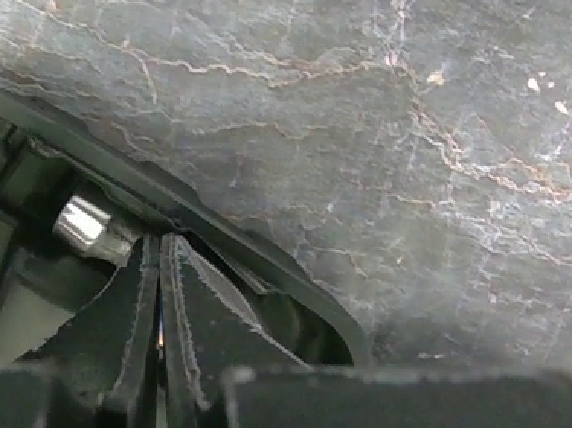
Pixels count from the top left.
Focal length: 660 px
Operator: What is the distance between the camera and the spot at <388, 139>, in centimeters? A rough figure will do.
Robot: Roughly 18 cm.
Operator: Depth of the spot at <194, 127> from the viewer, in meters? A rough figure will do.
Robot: Roughly 0.17 m.
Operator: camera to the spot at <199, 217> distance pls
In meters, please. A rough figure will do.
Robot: Roughly 0.15 m.
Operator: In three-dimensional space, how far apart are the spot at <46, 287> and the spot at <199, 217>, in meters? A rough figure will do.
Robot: Roughly 0.04 m.
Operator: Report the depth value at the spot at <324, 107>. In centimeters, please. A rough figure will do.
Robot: Roughly 18 cm.
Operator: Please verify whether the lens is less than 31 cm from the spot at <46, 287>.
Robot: Yes.
